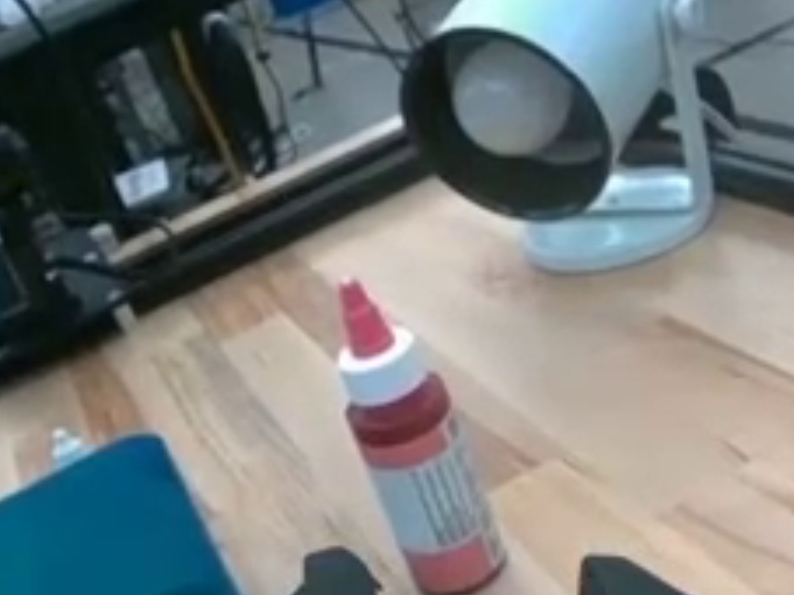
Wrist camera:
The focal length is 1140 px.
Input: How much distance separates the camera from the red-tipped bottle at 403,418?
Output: 368 mm.
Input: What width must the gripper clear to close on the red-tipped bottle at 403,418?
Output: 34 mm.
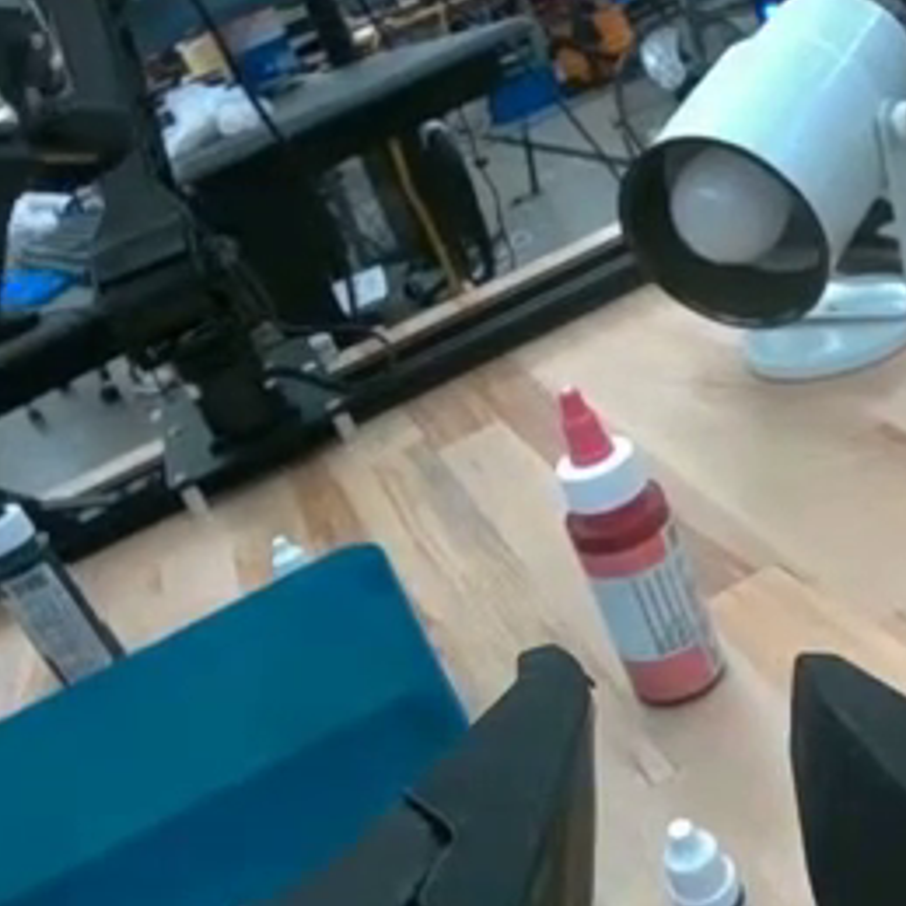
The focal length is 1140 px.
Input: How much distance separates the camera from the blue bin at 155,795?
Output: 447 mm.
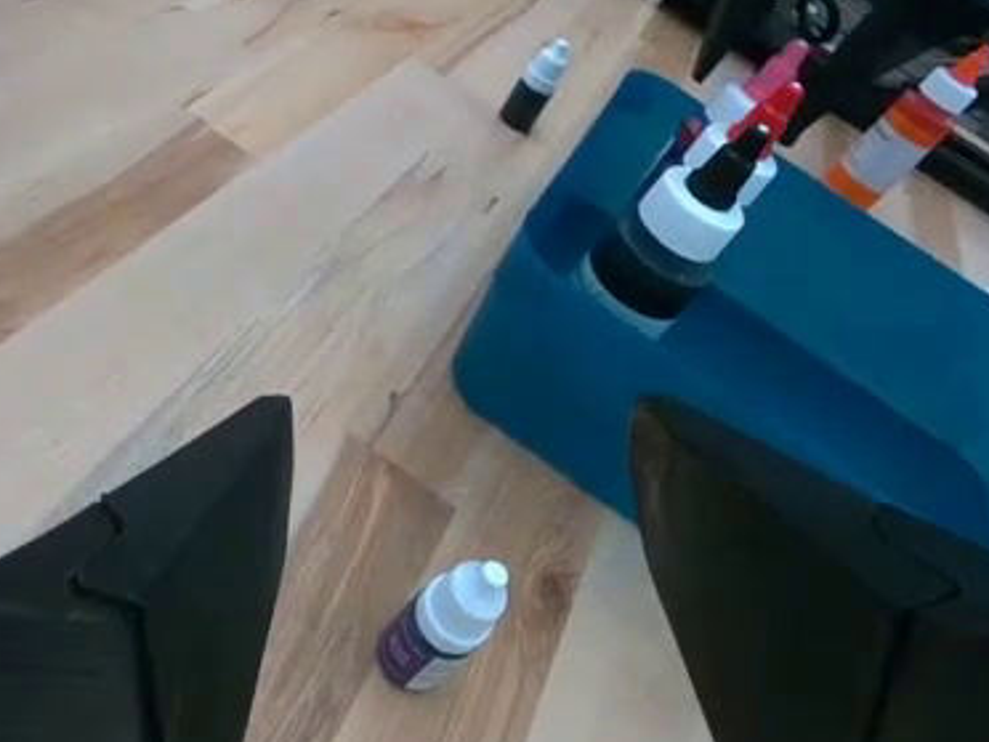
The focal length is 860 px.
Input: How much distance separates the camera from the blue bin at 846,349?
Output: 404 mm.
